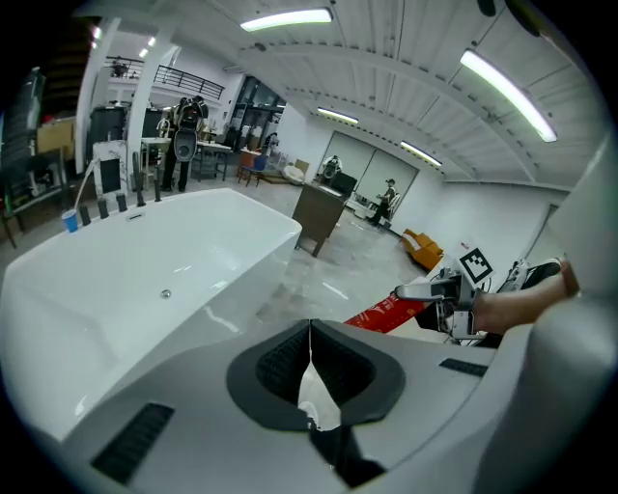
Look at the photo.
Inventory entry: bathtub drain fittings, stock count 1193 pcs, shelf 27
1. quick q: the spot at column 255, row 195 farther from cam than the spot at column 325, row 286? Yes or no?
Yes.
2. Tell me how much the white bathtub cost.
I can't tell its price from the photo.
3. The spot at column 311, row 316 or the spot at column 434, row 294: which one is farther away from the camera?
Of the spot at column 311, row 316 and the spot at column 434, row 294, the more distant from the viewpoint is the spot at column 311, row 316.
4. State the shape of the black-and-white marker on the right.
It is square.
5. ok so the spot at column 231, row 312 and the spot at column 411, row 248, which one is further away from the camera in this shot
As for the spot at column 231, row 312 and the spot at column 411, row 248, the farther away is the spot at column 411, row 248.
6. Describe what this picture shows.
A fisheye view from a gripper shows a white bathtub in a large workshop-like room with a shiny floor, desks, people in the background, and a hand-held device with a black-and-white marker at the right.
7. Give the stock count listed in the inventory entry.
1193 pcs
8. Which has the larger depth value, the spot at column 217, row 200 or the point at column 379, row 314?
Comparing how far the spot at column 217, row 200 and the point at column 379, row 314 are from the camera, the farther is the spot at column 217, row 200.
